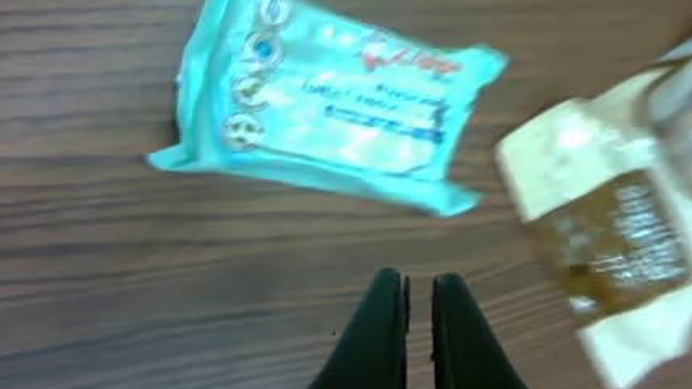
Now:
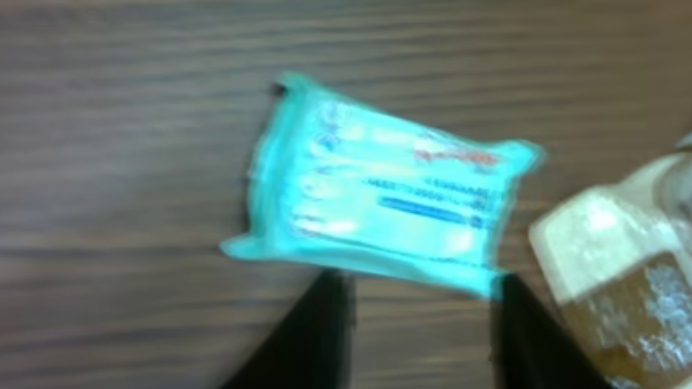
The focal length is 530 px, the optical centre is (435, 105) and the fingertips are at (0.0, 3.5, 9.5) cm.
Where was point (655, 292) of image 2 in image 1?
[624, 211]
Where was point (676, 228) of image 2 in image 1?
[651, 147]
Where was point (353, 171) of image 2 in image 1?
[294, 76]
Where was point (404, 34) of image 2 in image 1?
out of view
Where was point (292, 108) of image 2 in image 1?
[224, 4]
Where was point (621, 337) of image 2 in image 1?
[585, 256]
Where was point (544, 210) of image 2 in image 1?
[511, 125]
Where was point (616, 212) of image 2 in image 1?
[588, 128]
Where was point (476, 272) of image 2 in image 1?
[432, 188]
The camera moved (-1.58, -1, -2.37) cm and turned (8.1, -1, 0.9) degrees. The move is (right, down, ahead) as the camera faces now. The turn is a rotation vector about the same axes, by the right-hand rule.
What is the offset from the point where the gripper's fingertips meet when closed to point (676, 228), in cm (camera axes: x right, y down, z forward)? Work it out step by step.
Same point in image 1: (651, 147)
Lens distortion: small
Without the rotation = (651, 147) rotated by (-8.1, 1, -0.9) degrees = (668, 221)
Parallax in x = 668 - 676 = -8 px, too small to triangulate
Depth by eye ≈ 28.6 cm
Right of the camera = (x - centre x) × depth / focal length = (676 - 435) × 28.6 / 530 = 13.0 cm
Down from the camera = (y - centre y) × depth / focal length = (228 - 105) × 28.6 / 530 = 6.6 cm
Offset = (right, down, depth) - fingertips = (13.0, 6.6, 28.6) - (0.0, 3.5, 9.5) = (13.0, 3.1, 19.1) cm
Would closing now pinch that exact spot? no
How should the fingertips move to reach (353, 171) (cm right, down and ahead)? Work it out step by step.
Same point in image 1: (294, 76)
Lens distortion: small
Without the rotation = (294, 76) rotated by (-8.1, 1, -0.9) degrees = (304, 153)
Parallax in x = 304 - 353 = -49 px
Pixels from centre = 304 - 435 = -131 px
Depth = (focal length × move right - pixels from centre × move ahead) / parallax = (530 × (-1.58) - (-131) × (-2.37)) / (-49) = (-837.4 - 310.47) / (-49) = -1147.87 / (-49) = 23.4 cm
Right of the camera = (x - centre x) × depth / focal length = (353 - 435) × 23.4 / 530 = -3.6 cm
Down from the camera = (y - centre y) × depth / focal length = (171 - 105) × 23.4 / 530 = 2.9 cm
Offset = (right, down, depth) - fingertips = (-3.6, 2.9, 23.4) - (0.0, 3.5, 9.5) = (-3.6, -0.6, 13.9) cm
Would closing now pinch that exact spot? no
